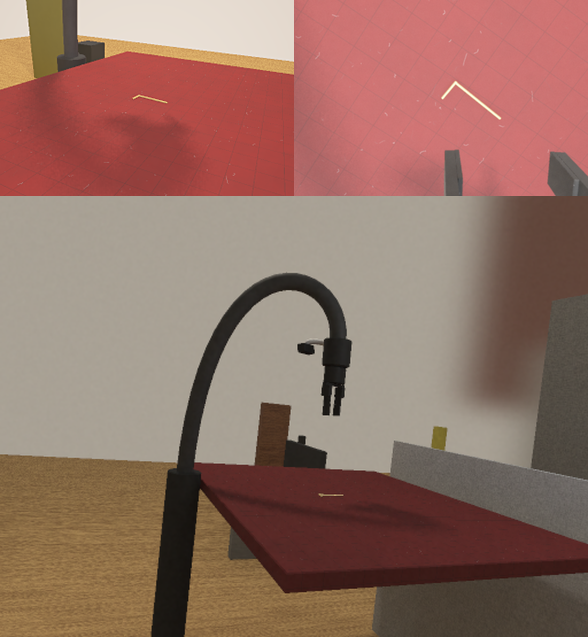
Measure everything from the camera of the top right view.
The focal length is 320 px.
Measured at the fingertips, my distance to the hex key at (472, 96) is 0.21 meters.
